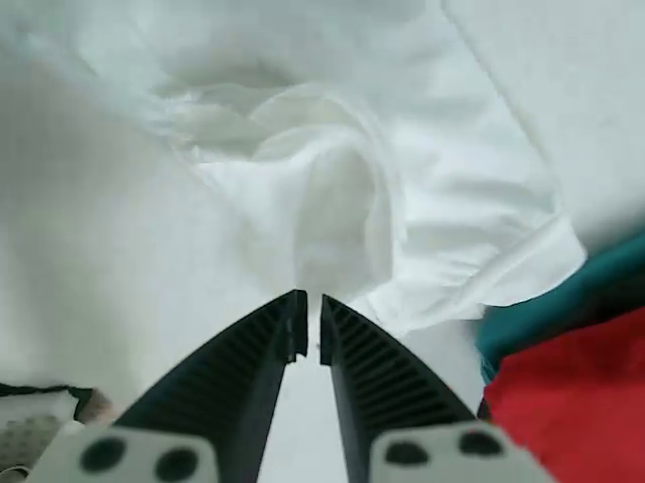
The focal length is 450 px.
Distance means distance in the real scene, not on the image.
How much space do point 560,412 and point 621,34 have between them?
0.523 feet

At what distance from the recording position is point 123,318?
0.768 ft

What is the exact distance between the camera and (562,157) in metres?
0.207

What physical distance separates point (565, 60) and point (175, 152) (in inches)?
6.78

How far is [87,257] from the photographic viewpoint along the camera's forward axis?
221 millimetres

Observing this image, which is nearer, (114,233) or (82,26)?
(82,26)

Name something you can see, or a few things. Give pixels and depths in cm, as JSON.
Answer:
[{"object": "white shirt", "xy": [301, 200], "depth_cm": 20.5}]

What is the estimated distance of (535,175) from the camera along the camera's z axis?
0.210 meters

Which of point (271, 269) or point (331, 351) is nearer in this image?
point (331, 351)

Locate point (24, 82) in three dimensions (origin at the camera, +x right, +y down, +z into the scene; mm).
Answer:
(-130, -68, 192)

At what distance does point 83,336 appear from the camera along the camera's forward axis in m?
0.238

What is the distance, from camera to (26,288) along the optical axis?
22.7 centimetres

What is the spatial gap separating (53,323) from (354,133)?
181mm

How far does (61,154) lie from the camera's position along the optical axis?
0.203 m

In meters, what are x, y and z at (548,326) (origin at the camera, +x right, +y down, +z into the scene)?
(0.101, 0.040, 0.213)

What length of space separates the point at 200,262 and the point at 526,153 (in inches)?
6.35

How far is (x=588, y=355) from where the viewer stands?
0.188m
